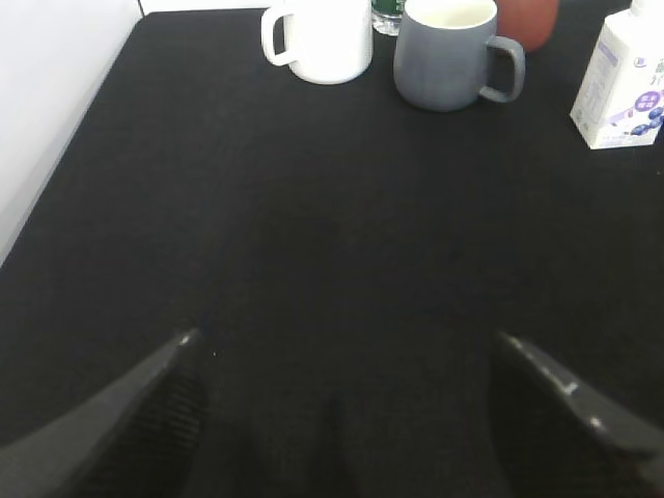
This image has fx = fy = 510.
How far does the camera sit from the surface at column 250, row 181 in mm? 425 millimeters
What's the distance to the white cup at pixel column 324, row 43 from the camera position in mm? 479 millimeters
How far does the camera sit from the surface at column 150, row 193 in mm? 419 millimeters
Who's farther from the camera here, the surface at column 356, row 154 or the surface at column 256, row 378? the surface at column 356, row 154
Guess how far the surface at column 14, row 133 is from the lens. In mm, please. 444 millimeters
